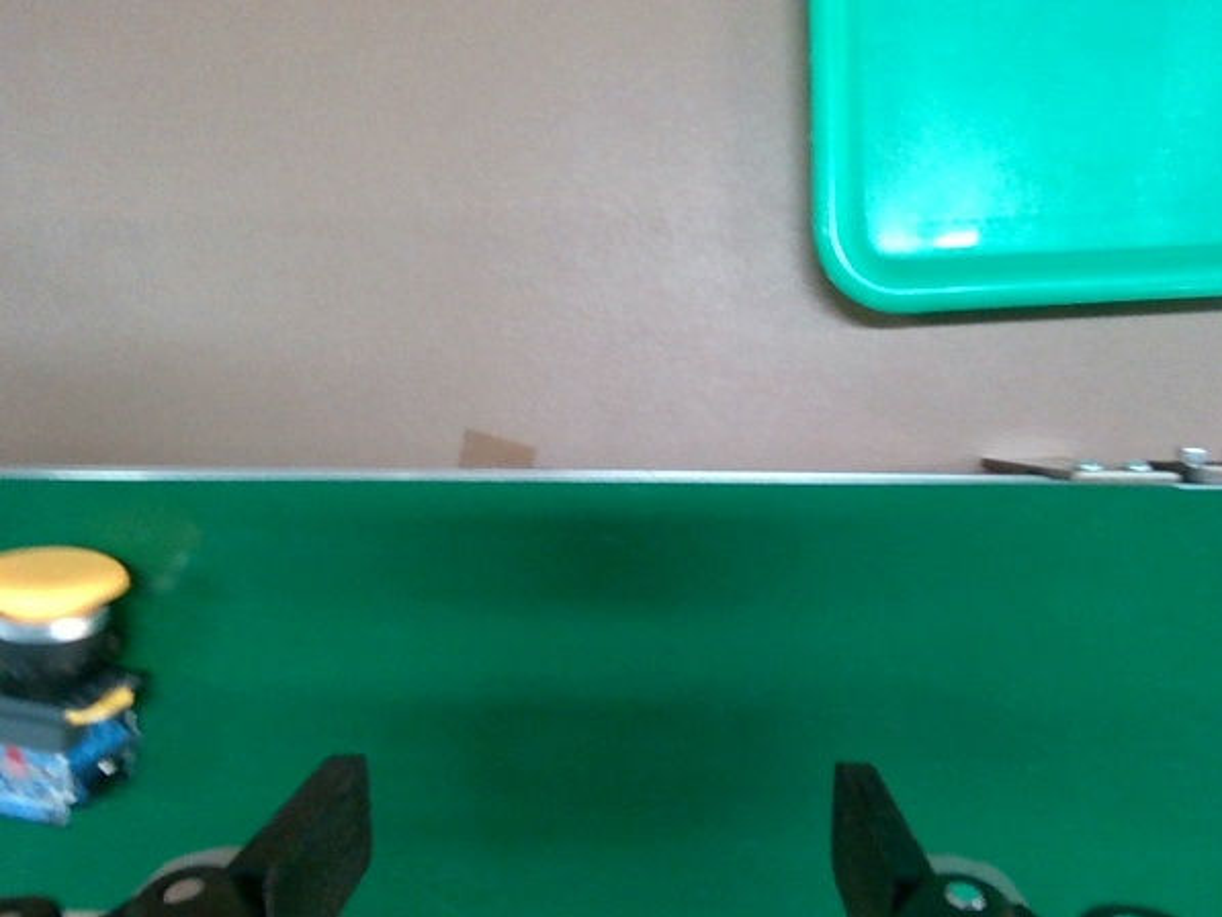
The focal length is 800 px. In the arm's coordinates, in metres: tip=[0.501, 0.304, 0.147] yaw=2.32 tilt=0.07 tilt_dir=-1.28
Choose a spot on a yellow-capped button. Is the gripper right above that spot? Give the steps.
Yellow-capped button: pixel (48, 582)
Spot straight below the gripper: (639, 665)
Error right in the image: about -0.172 m
Error up in the image: about 0.031 m
Image right, in the arm's axes = (cos(yaw), sin(yaw)) = (cos(2.32), sin(2.32)) = (-0.681, 0.732)
Image up, in the arm's axes = (-sin(yaw), cos(yaw)) = (-0.732, -0.681)
Move = error right * image right + error up * image up = -0.172 * (-0.681, 0.732) + 0.031 * (-0.732, -0.681) = (0.094, -0.147) m
Target = tip + move = (0.501, 0.304) + (0.094, -0.147) = (0.595, 0.157) m
Distance to move = sqrt(0.094^2 + (-0.147)^2) = 0.174 m
Lined up (within 0.02 m)? 0.174 >= 0.02, so no
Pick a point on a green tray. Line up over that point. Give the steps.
Green tray: pixel (1020, 152)
Spot straight below the gripper: (639, 665)
Error right in the image: about 0.138 m
Error up in the image: about 0.172 m
Image right, in the arm's axes = (cos(yaw), sin(yaw)) = (cos(2.32), sin(2.32)) = (-0.681, 0.732)
Image up, in the arm's axes = (-sin(yaw), cos(yaw)) = (-0.732, -0.681)
Move = error right * image right + error up * image up = 0.138 * (-0.681, 0.732) + 0.172 * (-0.732, -0.681) = (-0.220, -0.016) m
Target = tip + move = (0.501, 0.304) + (-0.220, -0.016) = (0.281, 0.288) m
Distance to move = sqrt((-0.220)^2 + (-0.016)^2) = 0.221 m
Lined up already (within 0.02 m)? 0.221 >= 0.02, so no
